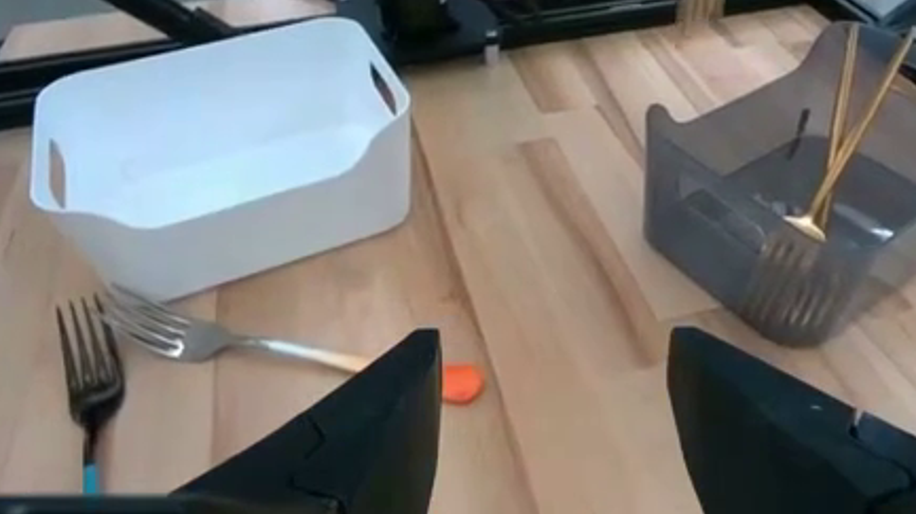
Set the gripper width for the white tray: how wide is it in m?
Answer: approximately 0.19 m
